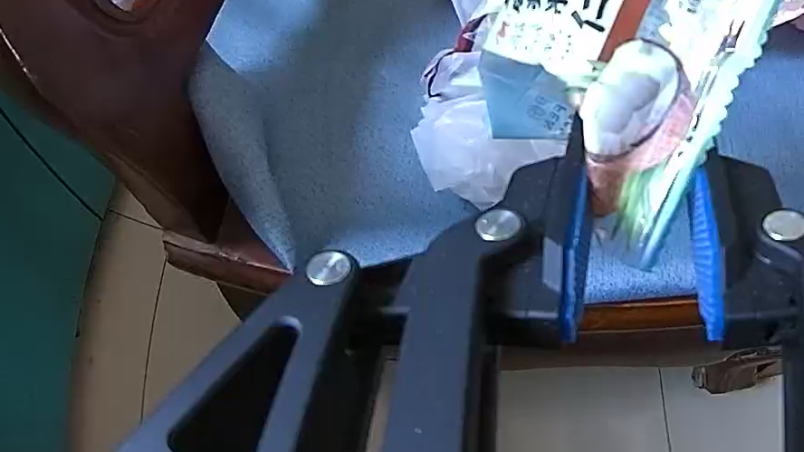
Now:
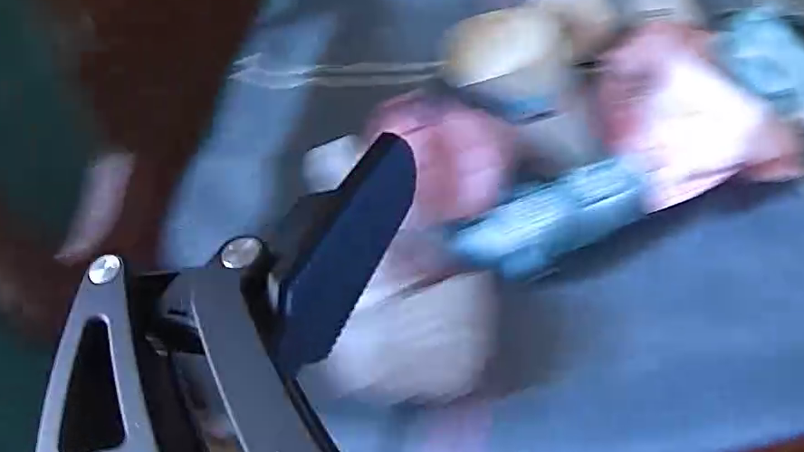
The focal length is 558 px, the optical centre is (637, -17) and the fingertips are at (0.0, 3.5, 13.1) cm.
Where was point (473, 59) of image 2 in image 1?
out of view
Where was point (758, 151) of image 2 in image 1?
out of view
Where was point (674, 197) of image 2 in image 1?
[761, 19]
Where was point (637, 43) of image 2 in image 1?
out of view
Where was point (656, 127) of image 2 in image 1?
out of view
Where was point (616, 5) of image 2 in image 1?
out of view
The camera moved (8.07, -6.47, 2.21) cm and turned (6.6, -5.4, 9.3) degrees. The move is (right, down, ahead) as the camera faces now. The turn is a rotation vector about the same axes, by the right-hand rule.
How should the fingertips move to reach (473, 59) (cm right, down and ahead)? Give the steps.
In image 1: out of view, so can't triangulate
Estimated depth ~ 26.5 cm
Right of the camera ~ -8.1 cm
Down from the camera ~ 3.7 cm
From the fingertips = (right, down, depth) - fingertips = (-8.1, 3.7, 26.5) - (0.0, 3.5, 13.1) = (-8.1, 0.2, 13.4) cm
If I closed now, would that point be between the fingertips? no
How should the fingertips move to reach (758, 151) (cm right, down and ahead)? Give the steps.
In image 1: out of view, so can't triangulate
Estimated depth ~ 25.4 cm
Right of the camera ~ 5.8 cm
Down from the camera ~ 8.0 cm
From the fingertips = (right, down, depth) - fingertips = (5.8, 8.0, 25.4) - (0.0, 3.5, 13.1) = (5.8, 4.5, 12.3) cm
If I closed now, would that point be between the fingertips? no
